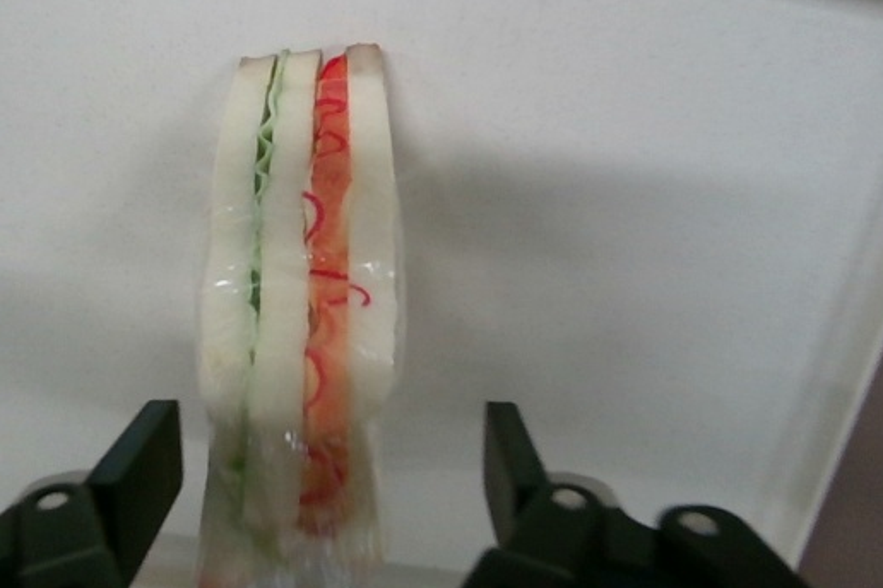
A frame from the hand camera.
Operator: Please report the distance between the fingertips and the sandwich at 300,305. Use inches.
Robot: 1.4
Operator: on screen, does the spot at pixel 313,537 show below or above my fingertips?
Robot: below
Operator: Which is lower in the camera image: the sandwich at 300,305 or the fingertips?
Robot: the fingertips
